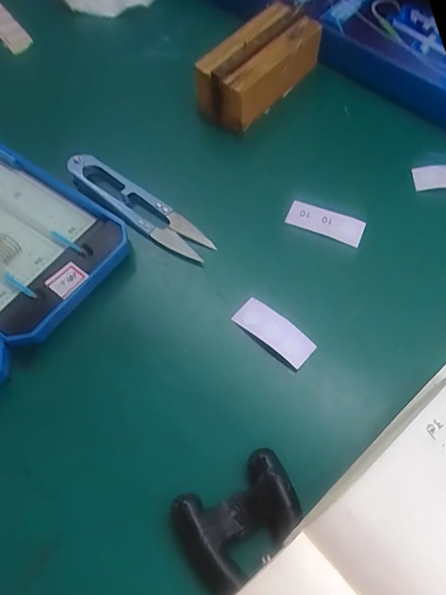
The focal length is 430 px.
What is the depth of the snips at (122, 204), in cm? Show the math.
Opposite edges: (72, 155), (213, 250)
Real size ~ 9.9 cm
Size in the image = sqrt((213 - 72)**2 + (250 - 155)**2) = 170 px
Depth = focal length * real size / size in the image = 430 * 9.9 / 170 = 25.0 cm
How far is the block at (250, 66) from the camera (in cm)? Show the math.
Opposite edges: (201, 113), (311, 18)
Real size ~ 9.7 cm
Size in the image = sqrt((311 - 201)**2 + (113 - 18)**2) = 145 px
Depth = focal length * real size / size in the image = 430 * 9.7 / 145 = 28.8 cm
